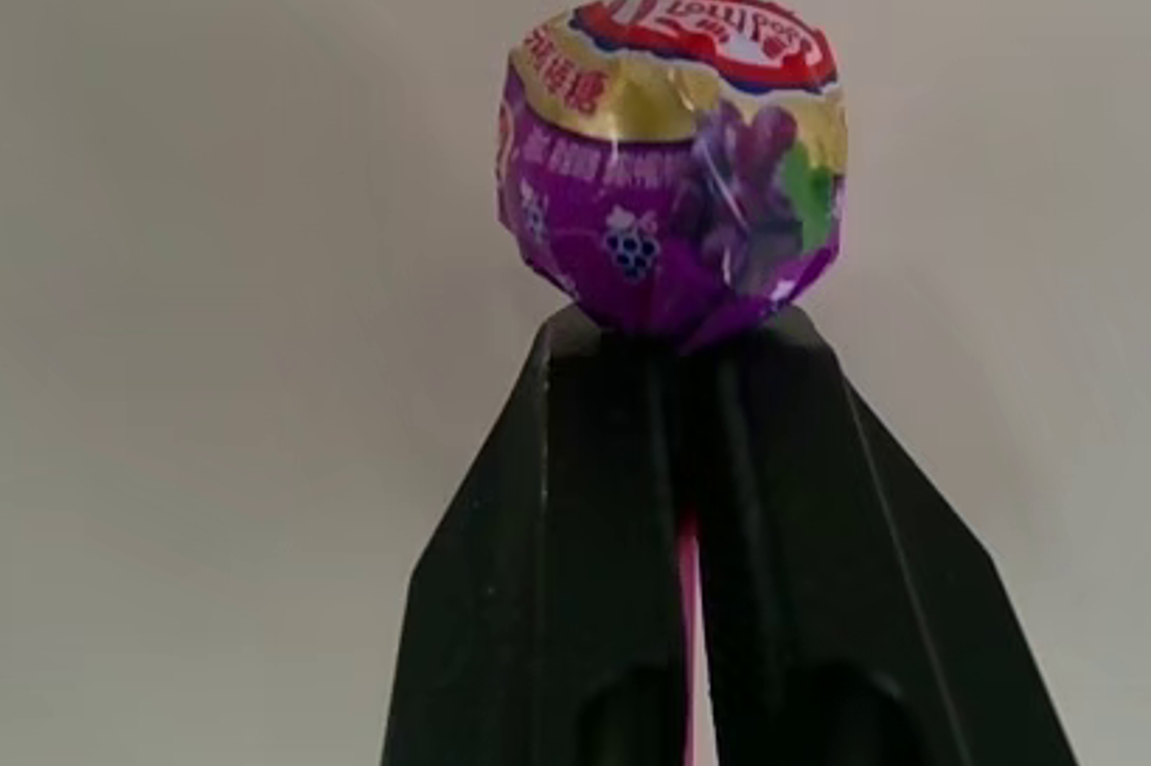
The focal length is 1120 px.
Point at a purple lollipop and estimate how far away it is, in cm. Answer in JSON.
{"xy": [675, 172], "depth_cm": 7.6}
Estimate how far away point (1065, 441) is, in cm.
11.6
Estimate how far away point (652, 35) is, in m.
0.08
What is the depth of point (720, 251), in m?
0.08
